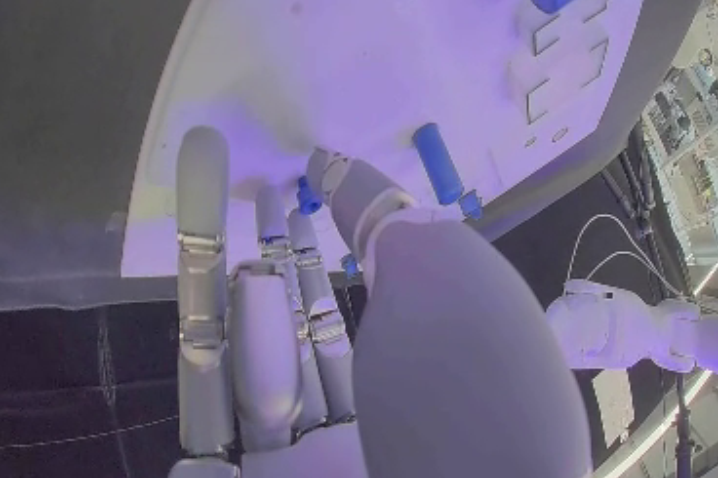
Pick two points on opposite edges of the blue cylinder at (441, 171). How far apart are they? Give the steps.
Actual size ≈ 4.0 cm
Edge pixels: (423, 128), (454, 201)
Size in pixels = √((454 − 423)² + (201 − 128)²) = 79 px
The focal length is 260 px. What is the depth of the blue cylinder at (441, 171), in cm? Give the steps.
Depth = focal length × actual size / size in pixels = 260 × 4.0 / 79 = 13.2 cm
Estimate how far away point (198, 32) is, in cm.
6.4
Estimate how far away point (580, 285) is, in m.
0.312
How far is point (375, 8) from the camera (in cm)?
8.5
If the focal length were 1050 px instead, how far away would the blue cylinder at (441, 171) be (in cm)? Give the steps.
Depth = focal length × actual size / size in pixels = 1050 × 4.0 / 79 = 53.2 cm
